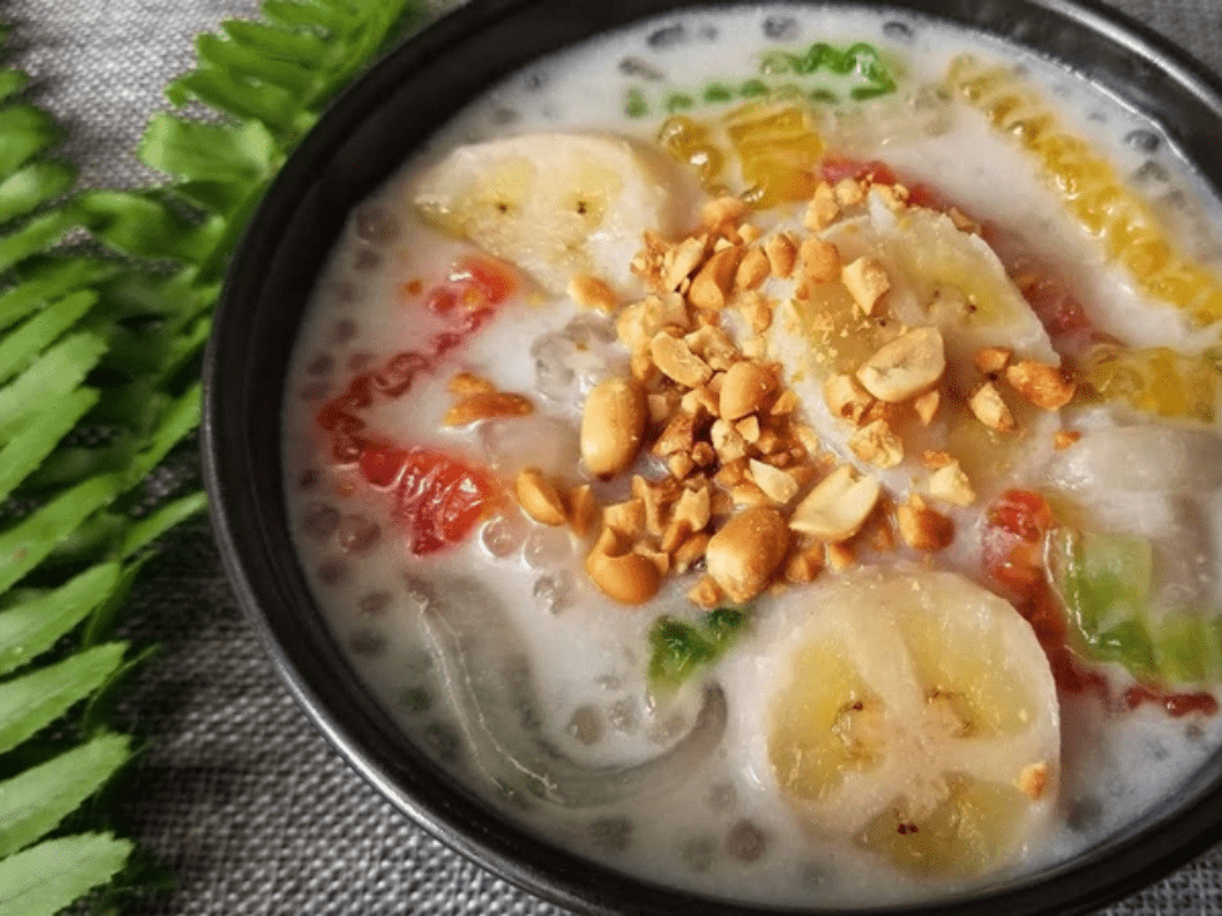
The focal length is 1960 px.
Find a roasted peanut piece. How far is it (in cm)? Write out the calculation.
Position in the image: (613, 426)
Edge pixels: (602, 476), (624, 379)
Size in the image = √((624 - 602)² + (476 - 379)²) = 99 px
Actual size ≈ 1.2 cm
Depth = focal length · actual size / size in the image = 1960 · 1.2 / 99 = 23.8 cm
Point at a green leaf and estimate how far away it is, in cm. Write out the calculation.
Position in the image: (144, 226)
Edge pixels: (73, 204), (211, 246)
Size in the image = √((211 - 73)² + (246 - 204)²) = 144 px
Actual size ≈ 2.1 cm
Depth = focal length · actual size / size in the image = 1960 · 2.1 / 144 = 28.6 cm
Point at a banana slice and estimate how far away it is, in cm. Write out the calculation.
Position in the image: (914, 722)
Edge pixels: (821, 589), (1012, 855)
Size in the image = √((1012 - 821)² + (855 - 589)²) = 327 px
Actual size ≈ 3.6 cm
Depth = focal length · actual size / size in the image = 1960 · 3.6 / 327 = 21.6 cm
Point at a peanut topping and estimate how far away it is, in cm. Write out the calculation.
Position in the image: (747, 551)
Edge pixels: (723, 589), (775, 509)
Size in the image = √((775 - 723)² + (589 - 509)²) = 95 px
Actual size ≈ 1.1 cm
Depth = focal length · actual size / size in the image = 1960 · 1.1 / 95 = 22.7 cm
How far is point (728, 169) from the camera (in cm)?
26.3
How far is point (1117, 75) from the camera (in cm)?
26.7
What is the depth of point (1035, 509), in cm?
23.3
